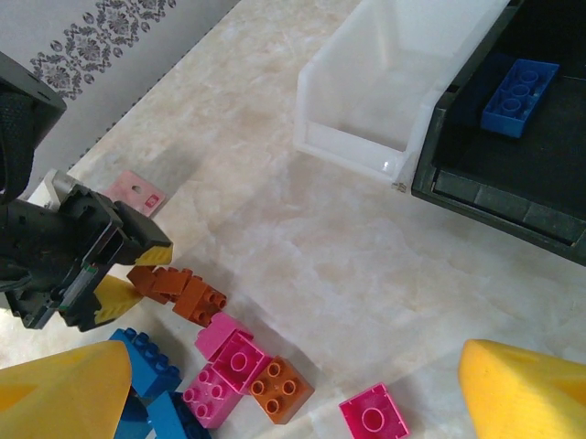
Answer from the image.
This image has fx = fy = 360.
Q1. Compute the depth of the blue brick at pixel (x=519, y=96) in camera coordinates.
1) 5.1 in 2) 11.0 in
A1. 2)

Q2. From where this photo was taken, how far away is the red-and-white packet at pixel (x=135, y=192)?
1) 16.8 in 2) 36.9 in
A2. 1)

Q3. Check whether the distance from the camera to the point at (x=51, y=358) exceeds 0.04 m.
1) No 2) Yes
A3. 2)

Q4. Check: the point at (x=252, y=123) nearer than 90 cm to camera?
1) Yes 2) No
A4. 1)

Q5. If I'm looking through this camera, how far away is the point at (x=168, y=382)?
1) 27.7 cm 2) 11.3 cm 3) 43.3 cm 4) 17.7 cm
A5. 1)

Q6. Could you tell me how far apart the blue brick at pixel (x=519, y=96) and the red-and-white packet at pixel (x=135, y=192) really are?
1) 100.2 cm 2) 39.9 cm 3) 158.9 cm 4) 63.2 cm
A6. 2)

